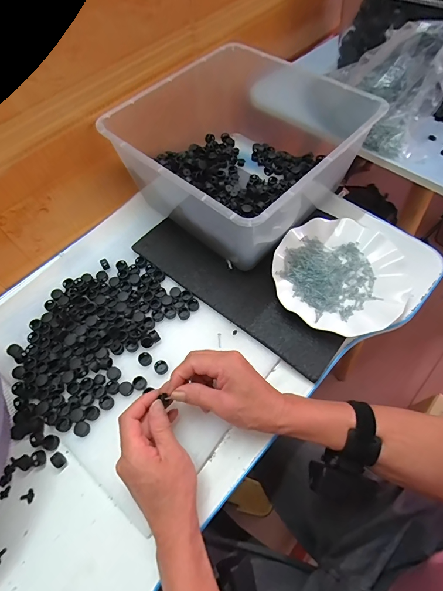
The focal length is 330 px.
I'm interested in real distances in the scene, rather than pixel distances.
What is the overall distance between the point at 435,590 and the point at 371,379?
94.5cm

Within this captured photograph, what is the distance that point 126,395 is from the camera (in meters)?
0.421

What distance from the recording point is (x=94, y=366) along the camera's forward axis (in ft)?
1.420

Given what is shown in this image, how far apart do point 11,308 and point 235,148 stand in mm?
471

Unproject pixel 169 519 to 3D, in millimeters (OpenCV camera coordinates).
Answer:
(-49, 213, 314)

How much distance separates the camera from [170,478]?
0.324m

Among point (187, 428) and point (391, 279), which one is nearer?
point (187, 428)

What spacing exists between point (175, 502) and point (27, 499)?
0.632 ft

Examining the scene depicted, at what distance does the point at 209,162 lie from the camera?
0.587 metres

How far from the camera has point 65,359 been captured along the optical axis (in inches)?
17.43

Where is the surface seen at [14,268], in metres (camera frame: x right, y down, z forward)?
(-0.325, -0.042, 0.519)

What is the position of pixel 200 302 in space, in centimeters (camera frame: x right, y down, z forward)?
(-3.1, 1.1, 48.1)

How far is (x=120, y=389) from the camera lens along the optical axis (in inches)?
16.67

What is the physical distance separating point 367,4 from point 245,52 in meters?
0.287

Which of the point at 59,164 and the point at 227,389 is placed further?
the point at 59,164

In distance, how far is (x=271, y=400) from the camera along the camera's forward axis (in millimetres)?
362

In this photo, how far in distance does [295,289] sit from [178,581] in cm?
33.9

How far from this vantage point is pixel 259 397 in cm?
35.4

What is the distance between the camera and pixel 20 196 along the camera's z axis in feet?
1.491

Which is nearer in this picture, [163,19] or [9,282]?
[163,19]

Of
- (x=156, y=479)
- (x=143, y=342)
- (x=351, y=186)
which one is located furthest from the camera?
(x=351, y=186)

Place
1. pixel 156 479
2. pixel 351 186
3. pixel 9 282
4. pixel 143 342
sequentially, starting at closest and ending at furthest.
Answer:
1. pixel 156 479
2. pixel 143 342
3. pixel 9 282
4. pixel 351 186

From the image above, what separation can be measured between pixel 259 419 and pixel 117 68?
19.10 inches
